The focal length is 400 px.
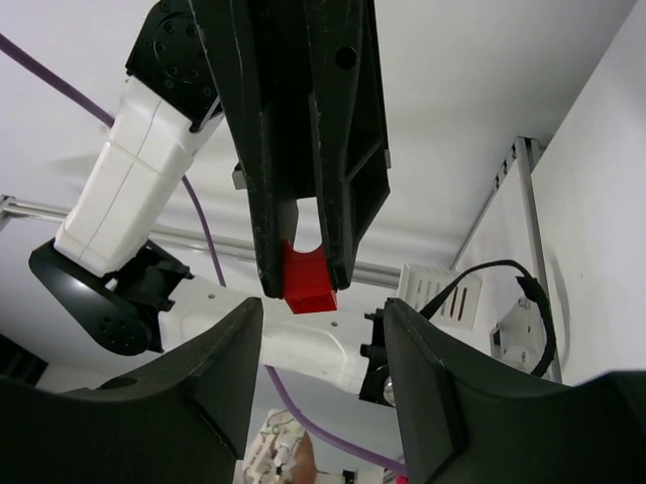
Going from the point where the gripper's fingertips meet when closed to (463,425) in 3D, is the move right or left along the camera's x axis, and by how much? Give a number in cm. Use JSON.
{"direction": "right", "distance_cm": 2.4}

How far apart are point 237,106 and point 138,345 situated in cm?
29.4

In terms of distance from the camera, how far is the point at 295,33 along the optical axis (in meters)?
0.161

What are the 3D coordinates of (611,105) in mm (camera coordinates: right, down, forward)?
(241, -122, 337)

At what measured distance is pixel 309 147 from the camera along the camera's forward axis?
18.7cm

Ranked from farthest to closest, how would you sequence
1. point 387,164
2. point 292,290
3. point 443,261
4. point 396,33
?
1. point 443,261
2. point 396,33
3. point 387,164
4. point 292,290

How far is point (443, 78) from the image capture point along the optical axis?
50.9cm

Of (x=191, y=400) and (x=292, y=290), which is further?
(x=292, y=290)

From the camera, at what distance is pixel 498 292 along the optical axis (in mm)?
508

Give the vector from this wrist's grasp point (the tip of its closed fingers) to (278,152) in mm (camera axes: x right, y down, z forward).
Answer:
(-18, -59, 10)

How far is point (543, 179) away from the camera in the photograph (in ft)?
1.463

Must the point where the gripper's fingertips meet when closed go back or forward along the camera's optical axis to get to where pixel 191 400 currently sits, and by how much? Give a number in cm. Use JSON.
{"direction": "back", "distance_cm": 8.0}

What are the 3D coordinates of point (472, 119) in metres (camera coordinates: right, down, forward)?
(0.197, -0.177, 0.547)

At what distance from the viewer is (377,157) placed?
0.182m

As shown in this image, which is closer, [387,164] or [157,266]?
[387,164]

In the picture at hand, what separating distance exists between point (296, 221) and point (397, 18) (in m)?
0.394

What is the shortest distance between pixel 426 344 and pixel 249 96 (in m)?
0.106

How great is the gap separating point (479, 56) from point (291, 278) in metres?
0.463

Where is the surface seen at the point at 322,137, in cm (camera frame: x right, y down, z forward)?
(-0.3, -3.7, 13.5)

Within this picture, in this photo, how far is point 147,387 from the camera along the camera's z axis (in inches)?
2.65

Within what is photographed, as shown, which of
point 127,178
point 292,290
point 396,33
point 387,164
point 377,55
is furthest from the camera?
point 396,33

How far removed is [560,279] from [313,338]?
238 millimetres

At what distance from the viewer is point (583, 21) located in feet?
1.388

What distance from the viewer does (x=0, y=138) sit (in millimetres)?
782

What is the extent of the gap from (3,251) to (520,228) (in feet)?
4.887

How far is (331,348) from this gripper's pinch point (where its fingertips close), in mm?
218

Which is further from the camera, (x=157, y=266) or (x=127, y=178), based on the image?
(x=157, y=266)
